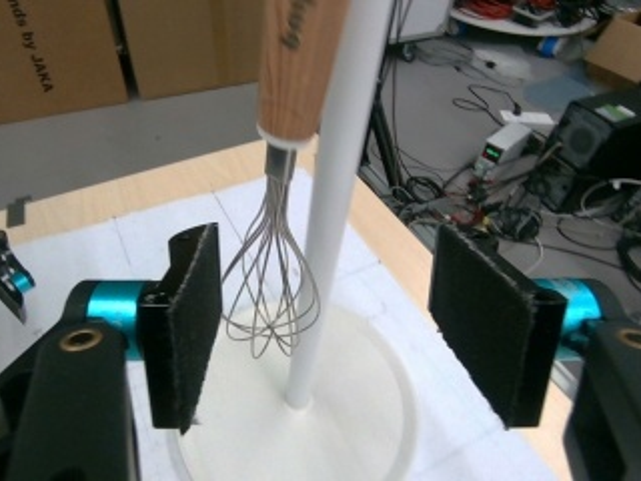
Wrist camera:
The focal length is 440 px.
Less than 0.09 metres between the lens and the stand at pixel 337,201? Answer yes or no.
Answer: no
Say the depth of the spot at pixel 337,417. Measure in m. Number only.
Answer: 0.36
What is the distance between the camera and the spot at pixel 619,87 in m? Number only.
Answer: 2.22
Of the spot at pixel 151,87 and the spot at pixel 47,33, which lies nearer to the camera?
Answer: spot at pixel 47,33
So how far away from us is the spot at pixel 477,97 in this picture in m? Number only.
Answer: 2.11
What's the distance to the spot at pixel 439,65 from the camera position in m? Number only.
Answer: 2.32
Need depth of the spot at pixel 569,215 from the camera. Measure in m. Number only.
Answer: 1.58
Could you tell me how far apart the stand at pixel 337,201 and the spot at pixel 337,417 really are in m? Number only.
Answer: 0.23
